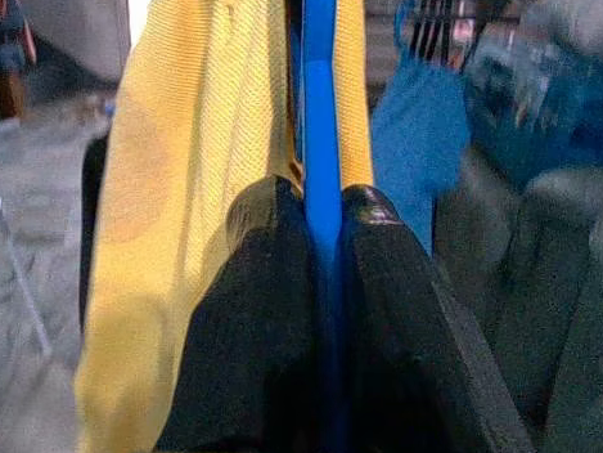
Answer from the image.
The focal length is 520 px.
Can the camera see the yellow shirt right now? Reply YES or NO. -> YES
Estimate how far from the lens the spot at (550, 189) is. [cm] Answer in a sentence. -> Measured from the camera, the spot at (550, 189) is 93 centimeters away.
